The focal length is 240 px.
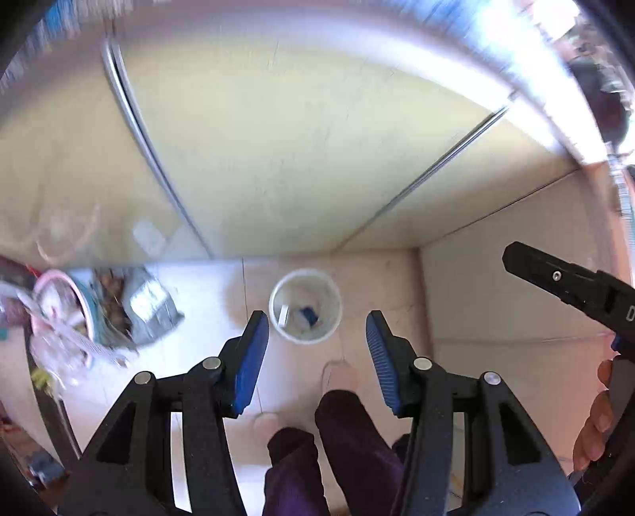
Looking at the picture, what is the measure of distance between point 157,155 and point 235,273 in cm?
49.4

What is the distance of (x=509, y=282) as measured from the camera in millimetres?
465

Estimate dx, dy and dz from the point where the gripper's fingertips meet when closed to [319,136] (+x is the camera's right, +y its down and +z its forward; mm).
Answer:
(2, -159, 100)

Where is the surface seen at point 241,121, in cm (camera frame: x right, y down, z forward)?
(-6.9, -12.3, 19.0)

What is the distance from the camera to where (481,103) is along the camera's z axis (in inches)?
6.60

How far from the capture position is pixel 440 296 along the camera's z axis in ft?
2.42

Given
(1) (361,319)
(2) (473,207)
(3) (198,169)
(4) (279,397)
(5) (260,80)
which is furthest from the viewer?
(1) (361,319)

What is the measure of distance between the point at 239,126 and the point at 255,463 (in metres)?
0.86

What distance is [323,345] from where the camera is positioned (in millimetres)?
689

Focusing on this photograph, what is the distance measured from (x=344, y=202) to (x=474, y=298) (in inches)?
19.25

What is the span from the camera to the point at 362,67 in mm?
143

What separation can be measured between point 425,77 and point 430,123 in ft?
0.23

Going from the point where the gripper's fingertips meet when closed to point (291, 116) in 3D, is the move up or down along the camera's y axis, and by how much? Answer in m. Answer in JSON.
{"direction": "up", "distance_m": 0.162}

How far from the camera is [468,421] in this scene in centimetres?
6.0

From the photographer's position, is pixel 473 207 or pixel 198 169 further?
pixel 473 207

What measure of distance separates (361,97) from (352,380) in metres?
0.73

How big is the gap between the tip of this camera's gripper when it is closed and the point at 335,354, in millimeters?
621

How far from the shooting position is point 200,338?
600 mm

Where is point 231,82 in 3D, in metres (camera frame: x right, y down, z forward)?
(-0.066, -0.132, 0.143)

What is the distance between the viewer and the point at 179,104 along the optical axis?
0.489 feet

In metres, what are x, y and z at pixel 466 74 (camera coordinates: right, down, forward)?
(0.126, -0.154, 0.133)

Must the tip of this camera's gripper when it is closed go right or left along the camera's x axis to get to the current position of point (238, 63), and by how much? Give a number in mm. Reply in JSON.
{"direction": "left", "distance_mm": 56}

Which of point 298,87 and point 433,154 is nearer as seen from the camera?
point 298,87

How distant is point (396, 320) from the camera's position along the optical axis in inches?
29.97

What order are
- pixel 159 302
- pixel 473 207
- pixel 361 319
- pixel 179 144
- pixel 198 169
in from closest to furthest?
pixel 179 144 < pixel 198 169 < pixel 473 207 < pixel 159 302 < pixel 361 319

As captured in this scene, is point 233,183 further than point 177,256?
No

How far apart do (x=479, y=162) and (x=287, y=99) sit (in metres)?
0.28
